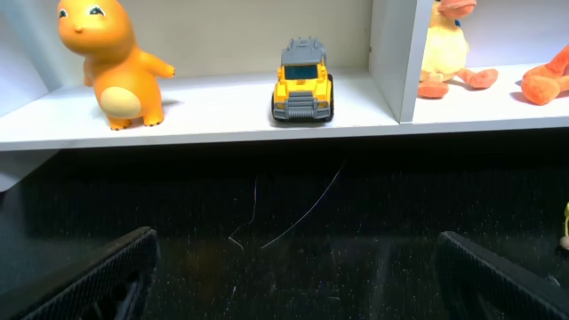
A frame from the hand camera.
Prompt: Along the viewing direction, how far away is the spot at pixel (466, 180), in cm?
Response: Its depth is about 35.0 centimetres.

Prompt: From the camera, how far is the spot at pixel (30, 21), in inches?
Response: About 17.5 inches.

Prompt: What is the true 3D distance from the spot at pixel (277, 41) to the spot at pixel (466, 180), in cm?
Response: About 32.1 centimetres.

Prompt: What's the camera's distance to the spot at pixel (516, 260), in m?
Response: It's about 0.255 metres away.

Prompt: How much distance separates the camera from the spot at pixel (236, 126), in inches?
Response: About 12.1 inches.

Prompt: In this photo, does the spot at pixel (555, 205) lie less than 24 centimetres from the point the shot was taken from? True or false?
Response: False.

